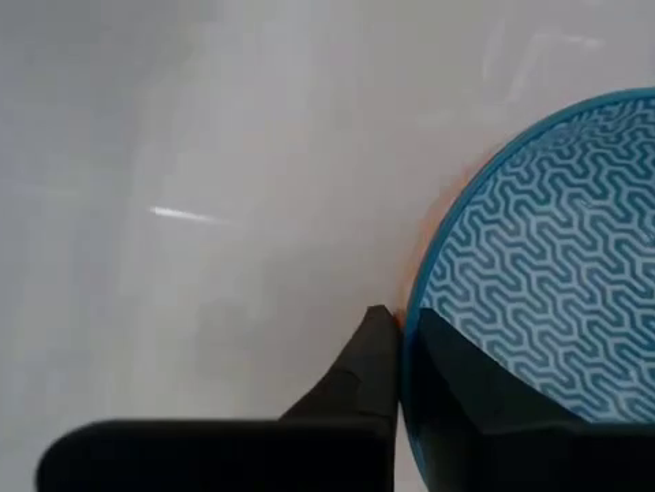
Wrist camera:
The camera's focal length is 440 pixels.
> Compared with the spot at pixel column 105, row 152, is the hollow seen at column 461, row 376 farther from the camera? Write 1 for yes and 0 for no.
0
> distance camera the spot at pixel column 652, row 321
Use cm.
13.0 cm
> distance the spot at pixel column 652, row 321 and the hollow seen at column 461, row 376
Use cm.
10.1 cm
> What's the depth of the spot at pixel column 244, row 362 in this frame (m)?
0.190 m
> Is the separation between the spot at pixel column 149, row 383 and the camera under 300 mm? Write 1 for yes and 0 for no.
1
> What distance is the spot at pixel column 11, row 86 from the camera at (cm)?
19.8 cm
